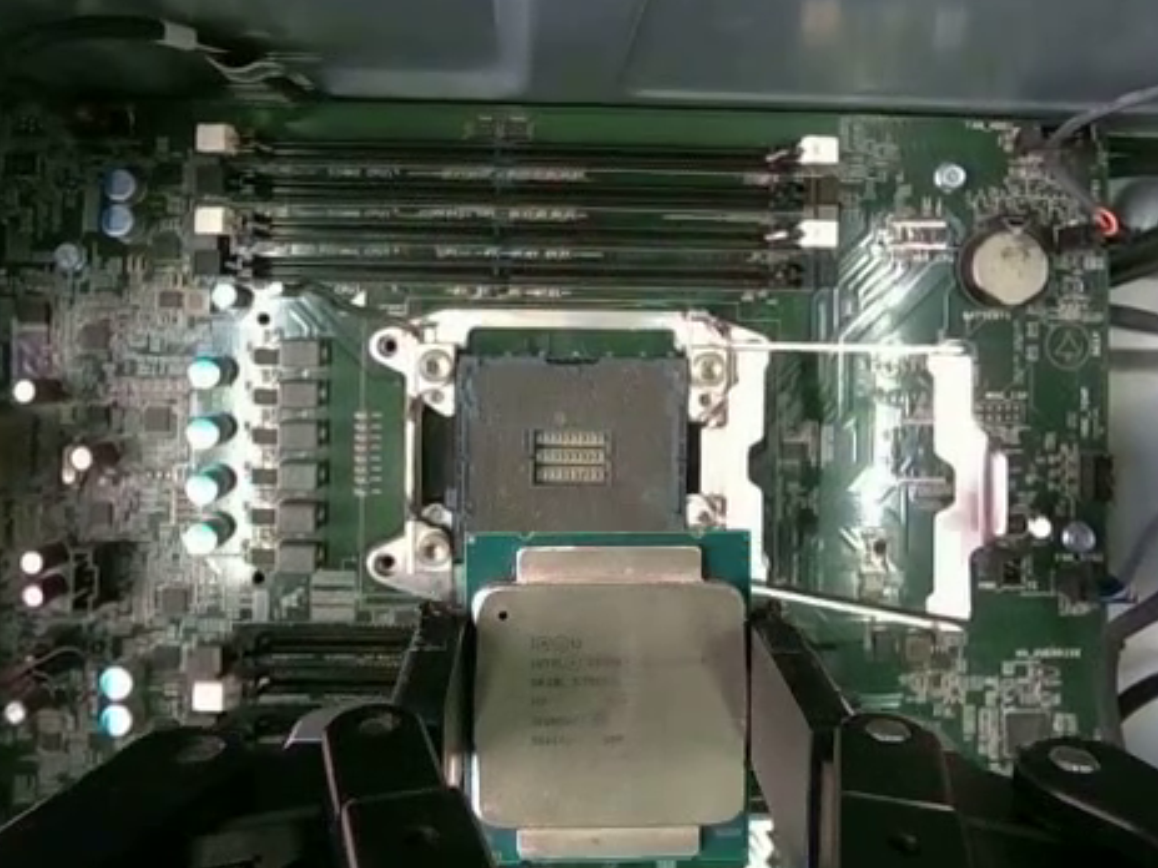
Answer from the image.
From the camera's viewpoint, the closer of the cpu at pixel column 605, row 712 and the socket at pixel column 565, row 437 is the cpu.
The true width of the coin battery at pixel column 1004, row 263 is 24 mm.
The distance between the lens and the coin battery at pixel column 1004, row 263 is 257 mm.
